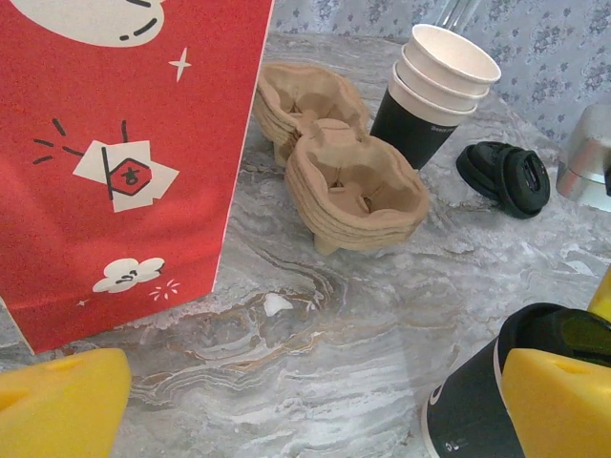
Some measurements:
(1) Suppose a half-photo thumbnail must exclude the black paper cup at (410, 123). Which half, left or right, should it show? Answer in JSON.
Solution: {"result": "left"}
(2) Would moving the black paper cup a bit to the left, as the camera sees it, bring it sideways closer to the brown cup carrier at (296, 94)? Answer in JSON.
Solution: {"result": "yes"}
